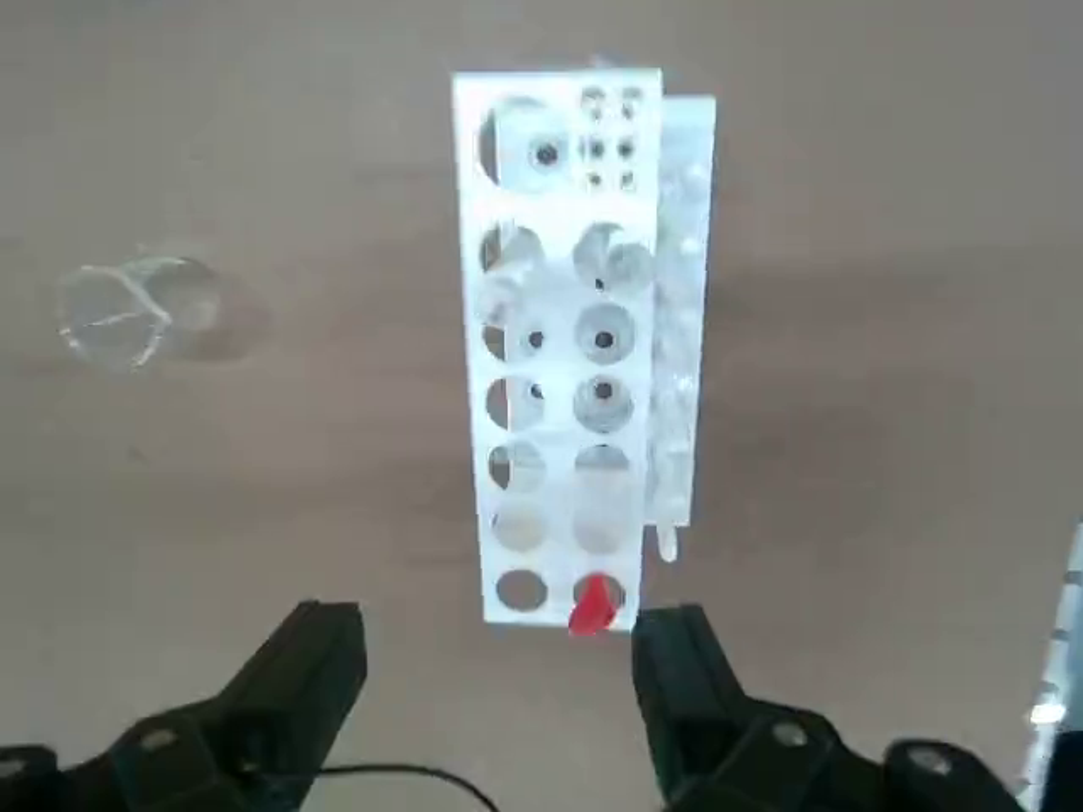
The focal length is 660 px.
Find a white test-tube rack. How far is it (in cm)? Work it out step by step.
Position in the image: (566, 337)
Edges: (583, 70), (583, 587)
Apparent size = 587 − 70 = 517 px
Actual size ≈ 19.9 cm
Depth = focal length × actual size ÷ apparent size = 660 × 19.9 ÷ 517 = 25.4 cm
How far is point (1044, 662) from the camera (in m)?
0.387
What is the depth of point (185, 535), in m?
0.413
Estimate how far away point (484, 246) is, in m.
0.234
